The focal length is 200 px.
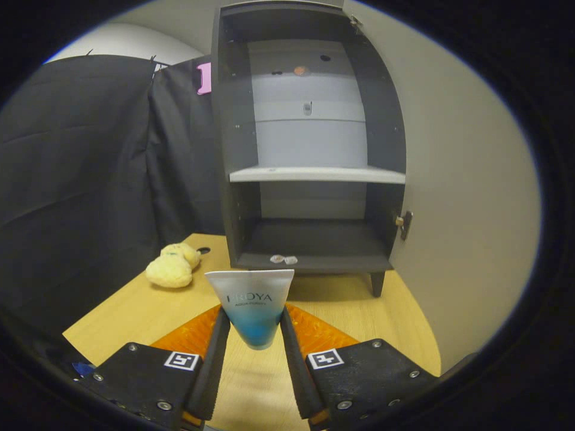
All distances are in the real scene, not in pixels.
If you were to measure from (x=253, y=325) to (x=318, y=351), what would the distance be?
2.19 inches

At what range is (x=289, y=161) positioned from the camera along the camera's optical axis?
576mm

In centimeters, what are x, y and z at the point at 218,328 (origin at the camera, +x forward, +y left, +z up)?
(9.2, 3.8, -7.7)

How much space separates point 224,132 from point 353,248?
379mm

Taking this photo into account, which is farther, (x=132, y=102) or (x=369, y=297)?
(x=132, y=102)

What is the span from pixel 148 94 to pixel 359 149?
1169 millimetres

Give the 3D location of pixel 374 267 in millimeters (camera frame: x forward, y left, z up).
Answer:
(348, -175, -113)

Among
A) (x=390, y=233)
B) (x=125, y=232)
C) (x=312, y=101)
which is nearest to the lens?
(x=390, y=233)

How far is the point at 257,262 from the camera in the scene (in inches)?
15.02

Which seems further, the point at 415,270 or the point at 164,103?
the point at 164,103

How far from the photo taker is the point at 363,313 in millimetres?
347

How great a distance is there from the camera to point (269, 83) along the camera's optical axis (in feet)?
1.60

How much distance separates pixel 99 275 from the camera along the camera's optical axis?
1.760 feet

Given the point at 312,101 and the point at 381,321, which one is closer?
the point at 381,321

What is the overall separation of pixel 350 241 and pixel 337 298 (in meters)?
0.16

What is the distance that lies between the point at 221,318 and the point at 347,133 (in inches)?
23.76

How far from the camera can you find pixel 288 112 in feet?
1.70

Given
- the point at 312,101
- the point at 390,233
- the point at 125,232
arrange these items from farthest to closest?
1. the point at 125,232
2. the point at 312,101
3. the point at 390,233

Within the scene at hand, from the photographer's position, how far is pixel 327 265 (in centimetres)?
36.6

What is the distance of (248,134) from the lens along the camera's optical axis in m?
0.46

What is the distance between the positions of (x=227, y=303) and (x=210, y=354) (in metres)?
0.04

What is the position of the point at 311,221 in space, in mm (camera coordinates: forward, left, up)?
(589, -72, -19)

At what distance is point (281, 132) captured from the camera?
0.54m
